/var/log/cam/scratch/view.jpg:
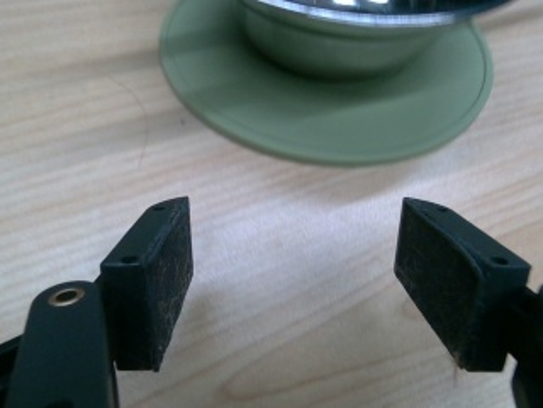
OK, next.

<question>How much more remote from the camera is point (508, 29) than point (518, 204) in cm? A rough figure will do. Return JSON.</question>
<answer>{"estimate_cm": 6}</answer>
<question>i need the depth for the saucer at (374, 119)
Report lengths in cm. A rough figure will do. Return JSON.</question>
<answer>{"estimate_cm": 15}</answer>
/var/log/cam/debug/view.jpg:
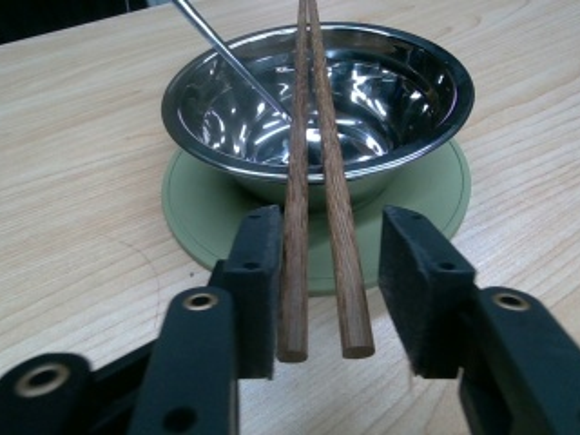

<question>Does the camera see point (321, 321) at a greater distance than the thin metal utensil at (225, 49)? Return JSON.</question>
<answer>{"estimate": false}</answer>
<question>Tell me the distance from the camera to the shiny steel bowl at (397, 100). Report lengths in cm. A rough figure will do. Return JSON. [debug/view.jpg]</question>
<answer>{"estimate_cm": 20}</answer>
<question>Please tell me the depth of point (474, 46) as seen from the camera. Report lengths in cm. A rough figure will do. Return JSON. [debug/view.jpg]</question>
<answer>{"estimate_cm": 30}</answer>
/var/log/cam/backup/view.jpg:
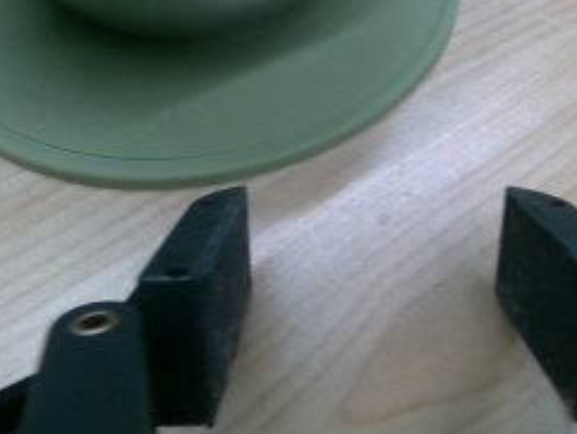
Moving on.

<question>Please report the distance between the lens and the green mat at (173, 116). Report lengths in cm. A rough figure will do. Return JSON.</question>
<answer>{"estimate_cm": 13}</answer>
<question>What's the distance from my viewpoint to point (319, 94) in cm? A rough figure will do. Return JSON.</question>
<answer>{"estimate_cm": 13}</answer>
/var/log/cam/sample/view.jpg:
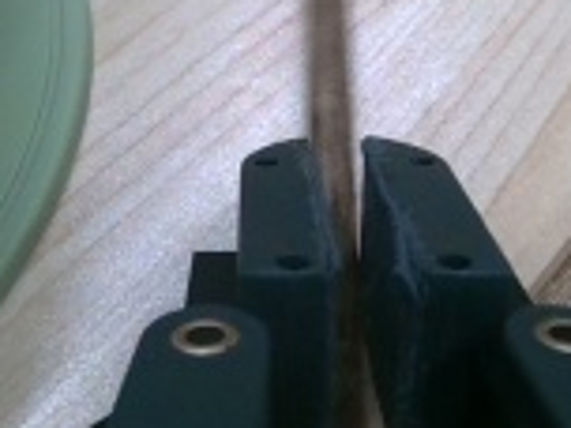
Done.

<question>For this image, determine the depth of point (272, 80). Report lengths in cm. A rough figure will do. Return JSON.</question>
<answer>{"estimate_cm": 13}</answer>
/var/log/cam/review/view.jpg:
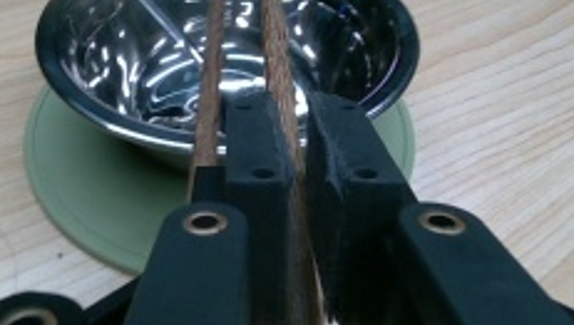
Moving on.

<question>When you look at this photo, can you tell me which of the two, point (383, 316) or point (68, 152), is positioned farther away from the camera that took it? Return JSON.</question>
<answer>{"estimate": "point (68, 152)"}</answer>
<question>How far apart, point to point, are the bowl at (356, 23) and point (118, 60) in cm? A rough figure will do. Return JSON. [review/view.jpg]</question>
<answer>{"estimate_cm": 10}</answer>
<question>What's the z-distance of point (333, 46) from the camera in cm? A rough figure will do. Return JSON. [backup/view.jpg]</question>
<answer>{"estimate_cm": 14}</answer>
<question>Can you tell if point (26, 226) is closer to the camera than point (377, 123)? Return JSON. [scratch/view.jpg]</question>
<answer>{"estimate": true}</answer>
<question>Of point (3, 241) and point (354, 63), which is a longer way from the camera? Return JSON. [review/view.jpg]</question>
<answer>{"estimate": "point (354, 63)"}</answer>
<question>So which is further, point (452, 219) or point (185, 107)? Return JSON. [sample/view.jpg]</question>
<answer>{"estimate": "point (185, 107)"}</answer>
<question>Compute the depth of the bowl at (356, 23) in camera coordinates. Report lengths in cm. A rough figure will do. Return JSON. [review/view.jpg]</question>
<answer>{"estimate_cm": 22}</answer>
